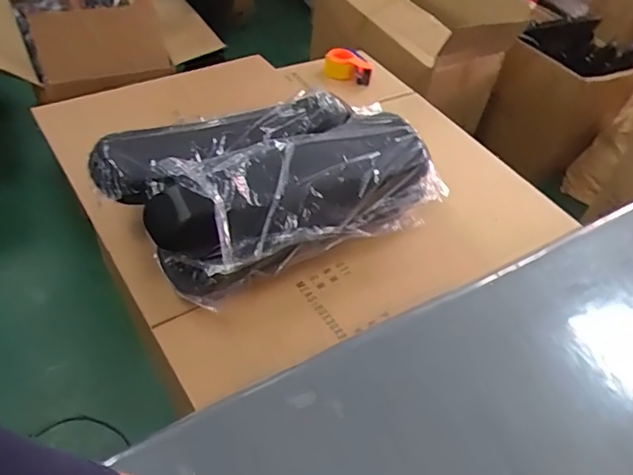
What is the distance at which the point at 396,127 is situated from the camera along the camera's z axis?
1.104m

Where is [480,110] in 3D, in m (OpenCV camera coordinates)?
(0.622, -0.482, 1.962)

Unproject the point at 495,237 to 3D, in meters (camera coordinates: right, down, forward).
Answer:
(0.437, 0.001, 1.265)

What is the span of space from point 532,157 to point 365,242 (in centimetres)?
134.4

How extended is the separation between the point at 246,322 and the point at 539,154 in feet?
5.335

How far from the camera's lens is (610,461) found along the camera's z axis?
0.616m

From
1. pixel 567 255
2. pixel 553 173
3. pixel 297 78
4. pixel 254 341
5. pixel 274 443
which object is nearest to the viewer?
pixel 274 443

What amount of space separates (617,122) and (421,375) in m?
1.797

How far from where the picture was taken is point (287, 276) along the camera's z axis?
1.033 meters

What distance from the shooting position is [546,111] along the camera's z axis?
1968 mm

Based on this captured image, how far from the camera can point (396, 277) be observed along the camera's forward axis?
113.3cm

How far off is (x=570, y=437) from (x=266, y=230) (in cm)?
57.9

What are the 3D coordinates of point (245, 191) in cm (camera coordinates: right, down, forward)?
(-13.0, -8.5, 95.3)

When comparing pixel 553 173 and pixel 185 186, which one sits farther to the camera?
pixel 553 173

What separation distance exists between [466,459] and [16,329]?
4.385 feet

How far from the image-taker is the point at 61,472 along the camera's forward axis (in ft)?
0.979

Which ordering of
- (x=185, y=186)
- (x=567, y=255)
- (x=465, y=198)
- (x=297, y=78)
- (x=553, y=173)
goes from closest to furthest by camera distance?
(x=567, y=255) < (x=185, y=186) < (x=465, y=198) < (x=297, y=78) < (x=553, y=173)

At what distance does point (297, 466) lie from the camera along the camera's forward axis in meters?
0.606

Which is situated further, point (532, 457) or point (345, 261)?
point (345, 261)

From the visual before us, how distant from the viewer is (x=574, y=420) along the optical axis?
646mm

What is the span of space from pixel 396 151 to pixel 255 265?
1.212 feet

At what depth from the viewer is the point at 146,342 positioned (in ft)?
4.751
